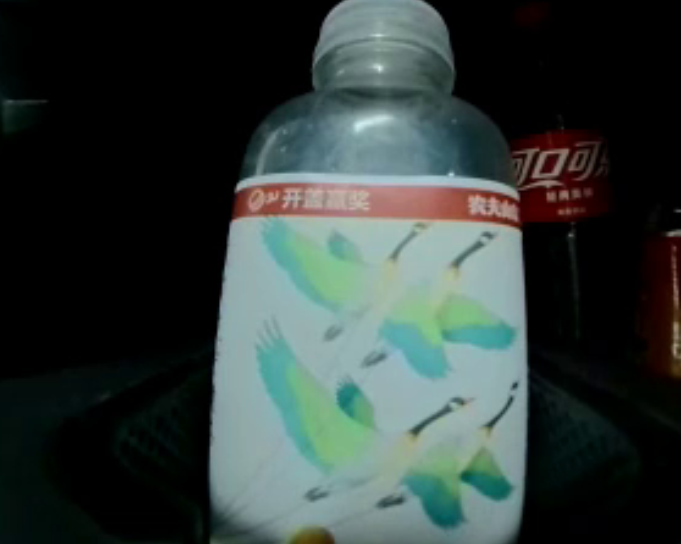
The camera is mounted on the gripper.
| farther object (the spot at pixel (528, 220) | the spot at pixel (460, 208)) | spot at pixel (528, 220) |
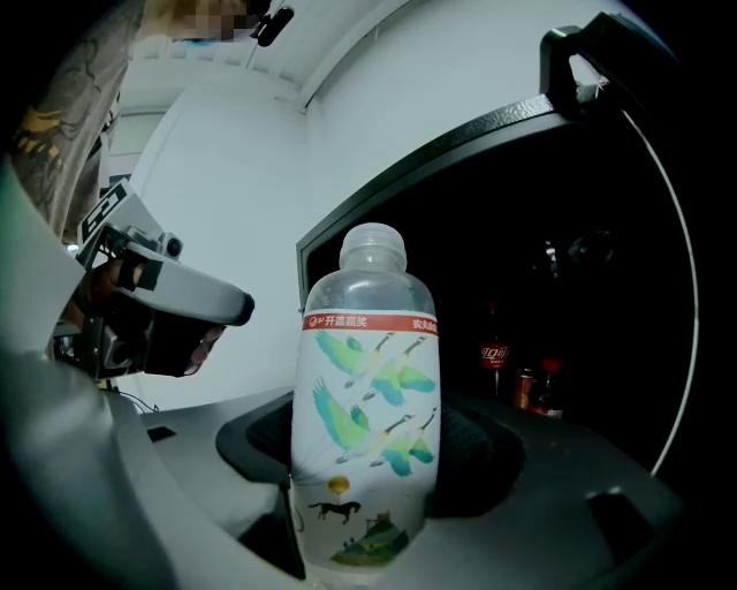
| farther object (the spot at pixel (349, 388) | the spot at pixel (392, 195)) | spot at pixel (392, 195) |
